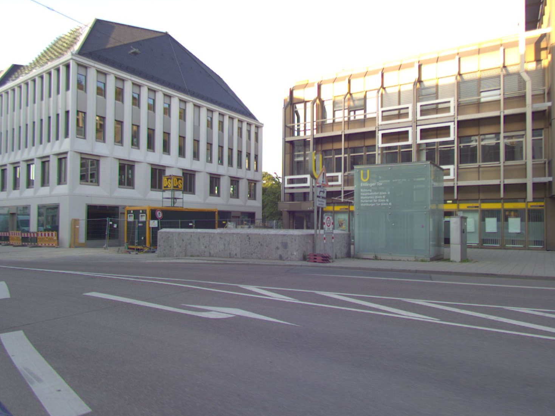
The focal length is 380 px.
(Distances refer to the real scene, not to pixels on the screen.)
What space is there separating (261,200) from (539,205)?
27.8 metres

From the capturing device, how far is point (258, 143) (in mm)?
43847

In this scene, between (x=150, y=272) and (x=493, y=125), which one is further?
(x=493, y=125)

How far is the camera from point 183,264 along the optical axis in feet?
47.7

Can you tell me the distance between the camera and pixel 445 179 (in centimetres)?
2469

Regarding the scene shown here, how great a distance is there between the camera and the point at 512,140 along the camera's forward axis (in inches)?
895

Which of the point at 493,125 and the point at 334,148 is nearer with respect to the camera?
the point at 493,125

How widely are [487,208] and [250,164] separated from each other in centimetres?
2565

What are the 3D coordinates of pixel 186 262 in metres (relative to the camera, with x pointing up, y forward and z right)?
(-2.19, 15.74, -3.75)

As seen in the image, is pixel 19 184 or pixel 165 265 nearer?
pixel 165 265

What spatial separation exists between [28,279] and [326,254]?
34.3ft

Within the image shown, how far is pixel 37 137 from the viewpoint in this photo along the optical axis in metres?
29.5

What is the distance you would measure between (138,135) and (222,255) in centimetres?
1898

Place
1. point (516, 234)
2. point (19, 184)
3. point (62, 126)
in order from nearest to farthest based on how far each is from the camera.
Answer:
point (516, 234), point (62, 126), point (19, 184)

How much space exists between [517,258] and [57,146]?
30091 millimetres

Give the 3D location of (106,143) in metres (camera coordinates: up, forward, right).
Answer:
(4.69, 28.72, -12.88)

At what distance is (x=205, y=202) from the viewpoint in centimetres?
3664

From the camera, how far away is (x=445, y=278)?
35.0 ft

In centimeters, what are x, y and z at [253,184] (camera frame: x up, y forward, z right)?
(262, 4300, -270)

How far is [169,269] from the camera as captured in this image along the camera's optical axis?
1283 cm

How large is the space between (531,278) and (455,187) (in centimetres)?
1358

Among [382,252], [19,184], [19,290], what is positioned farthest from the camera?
[19,184]

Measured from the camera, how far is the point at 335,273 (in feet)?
37.2
